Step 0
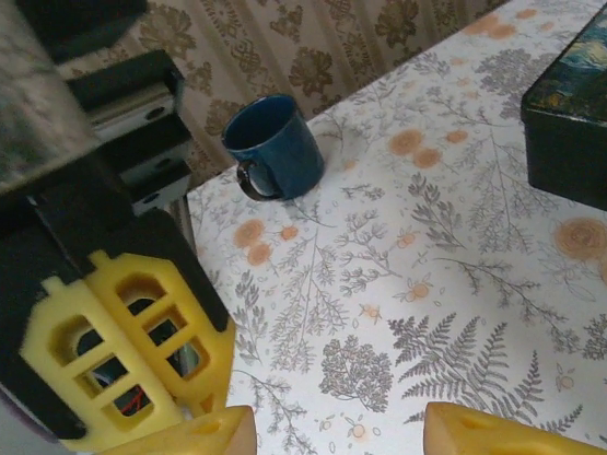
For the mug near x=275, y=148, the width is 3.4 inches.
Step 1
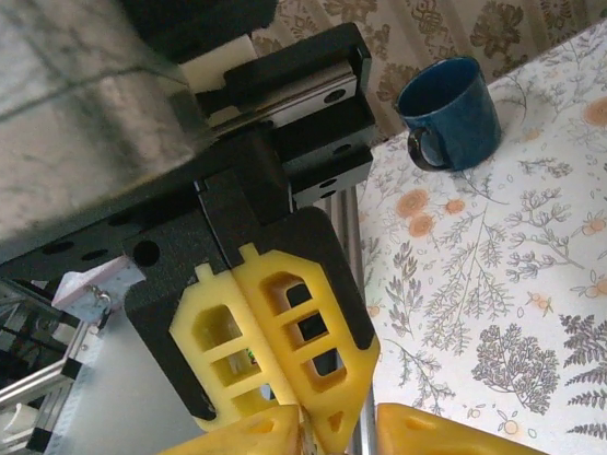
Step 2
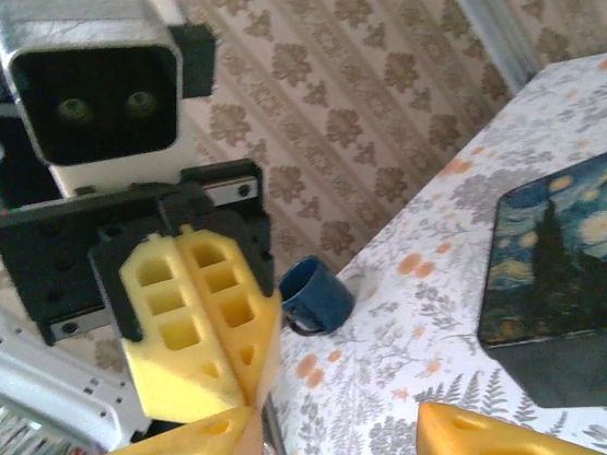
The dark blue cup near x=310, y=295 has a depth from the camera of 22.6 inches.
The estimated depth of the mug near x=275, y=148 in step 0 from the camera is 16.8 inches.
